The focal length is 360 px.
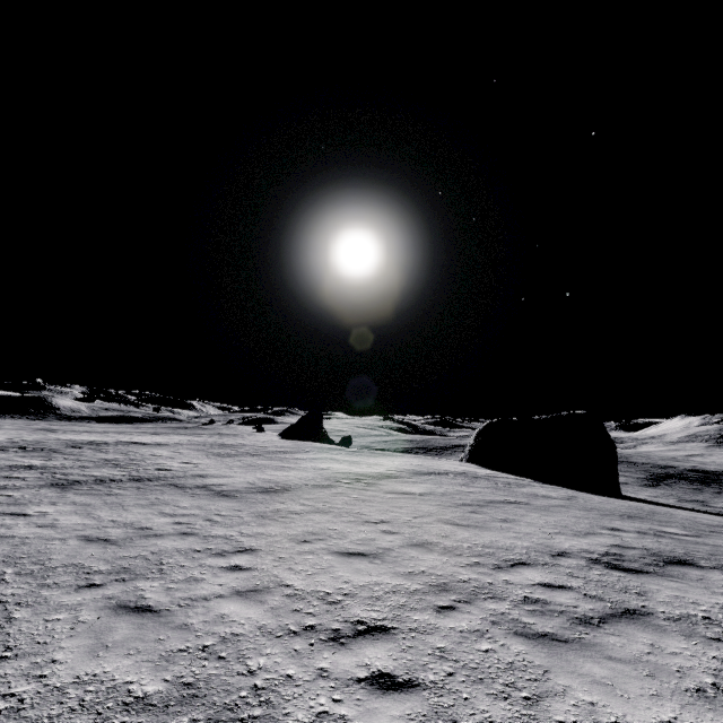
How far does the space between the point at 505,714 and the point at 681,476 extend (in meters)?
81.1

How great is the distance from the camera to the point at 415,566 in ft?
23.9

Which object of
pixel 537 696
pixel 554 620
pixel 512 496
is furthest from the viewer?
pixel 512 496

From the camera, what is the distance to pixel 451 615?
17.7 ft

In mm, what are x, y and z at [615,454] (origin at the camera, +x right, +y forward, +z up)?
(20882, 29766, -7674)

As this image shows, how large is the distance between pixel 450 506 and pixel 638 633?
26.5 ft

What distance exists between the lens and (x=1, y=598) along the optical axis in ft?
18.2

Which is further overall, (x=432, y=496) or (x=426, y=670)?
(x=432, y=496)

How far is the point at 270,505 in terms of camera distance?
12484mm

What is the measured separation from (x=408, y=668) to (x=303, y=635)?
144 cm

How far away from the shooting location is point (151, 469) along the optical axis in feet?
67.1

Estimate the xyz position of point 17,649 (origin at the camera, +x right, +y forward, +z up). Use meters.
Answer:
(-4.10, 4.31, -3.43)

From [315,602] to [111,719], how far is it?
2.87m

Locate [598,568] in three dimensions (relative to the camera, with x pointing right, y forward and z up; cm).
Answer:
(488, 746, -428)

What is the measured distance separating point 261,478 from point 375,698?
15.7m

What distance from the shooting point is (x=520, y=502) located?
14250 millimetres

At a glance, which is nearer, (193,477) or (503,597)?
(503,597)

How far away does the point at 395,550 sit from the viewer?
8.20 m

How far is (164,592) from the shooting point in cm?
588

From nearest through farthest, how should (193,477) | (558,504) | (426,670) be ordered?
(426,670)
(558,504)
(193,477)

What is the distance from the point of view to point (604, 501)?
51.2 feet

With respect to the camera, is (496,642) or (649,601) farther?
(649,601)

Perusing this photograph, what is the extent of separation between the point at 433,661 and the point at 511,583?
3016 mm
